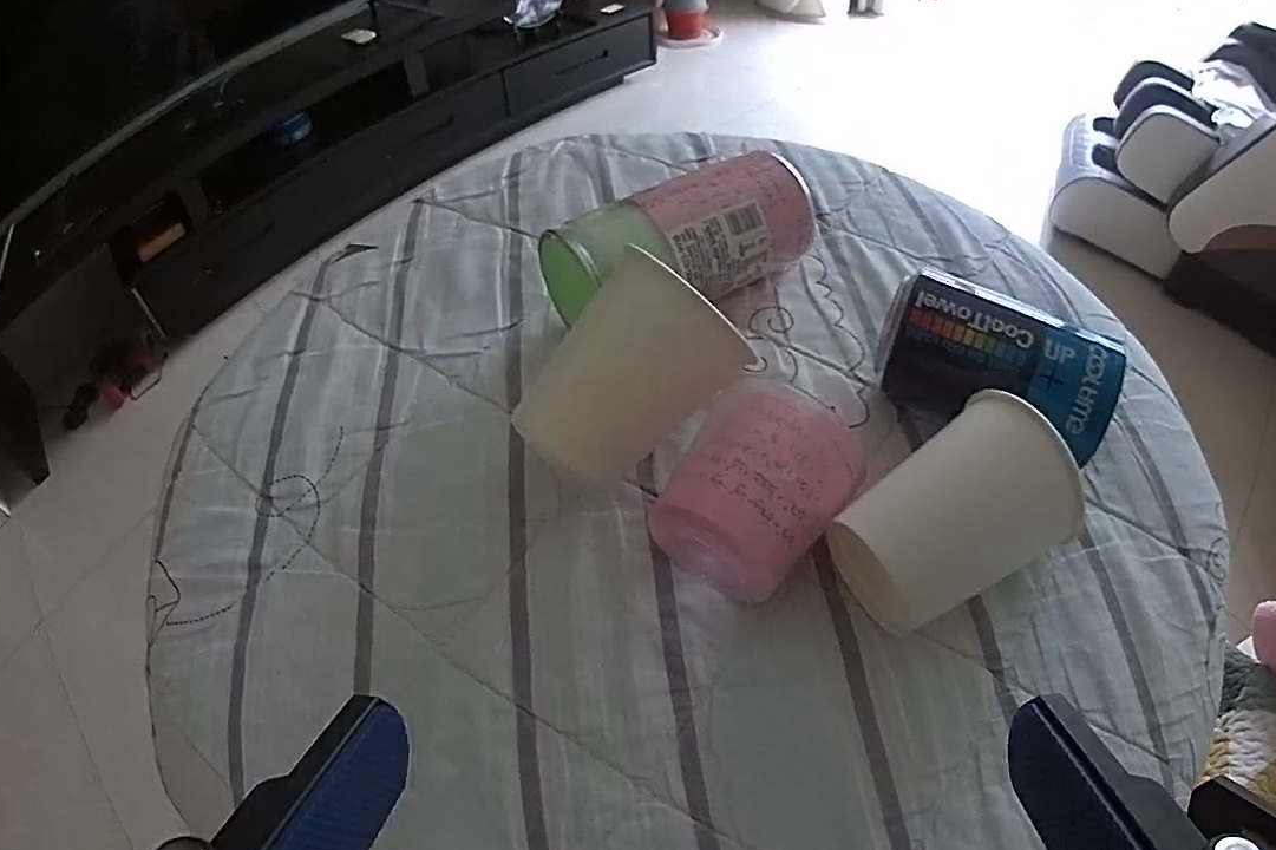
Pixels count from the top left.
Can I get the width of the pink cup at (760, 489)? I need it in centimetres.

6.1 centimetres

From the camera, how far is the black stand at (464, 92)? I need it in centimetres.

152.9 centimetres

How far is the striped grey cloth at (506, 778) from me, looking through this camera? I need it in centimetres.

25.0 centimetres

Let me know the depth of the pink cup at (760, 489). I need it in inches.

10.3 inches

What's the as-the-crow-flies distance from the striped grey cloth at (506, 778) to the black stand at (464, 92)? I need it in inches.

69.1 inches

